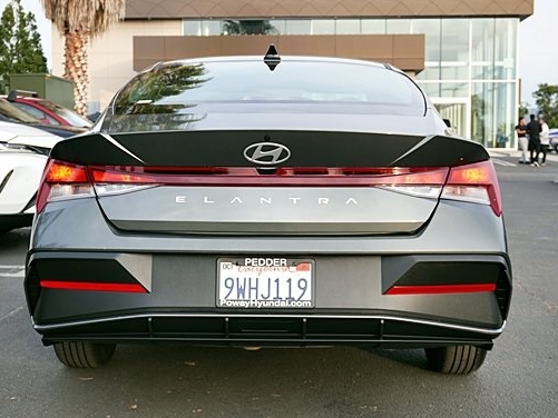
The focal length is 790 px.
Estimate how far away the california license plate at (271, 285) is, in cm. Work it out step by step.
Edge pixels: (217, 282), (313, 284)
Real size ≈ 30.3 cm
Size in the image = √((313 - 217)² + (284 - 282)²) = 96 px
Depth = focal length × real size / size in the image = 790 × 30.3 / 96 = 249.3 cm
